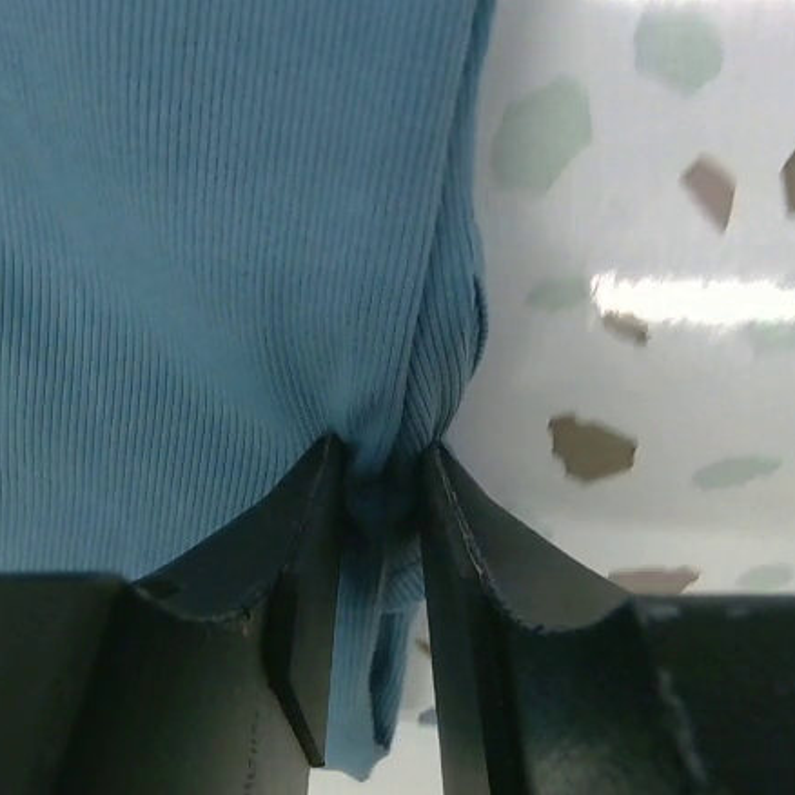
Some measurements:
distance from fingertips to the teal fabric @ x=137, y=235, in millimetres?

Distance is 65 mm.

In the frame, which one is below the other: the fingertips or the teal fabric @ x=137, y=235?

The fingertips appear below the teal fabric @ x=137, y=235 in the frame.

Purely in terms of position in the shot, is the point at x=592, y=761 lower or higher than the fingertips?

The point at x=592, y=761 is lower in the shot.

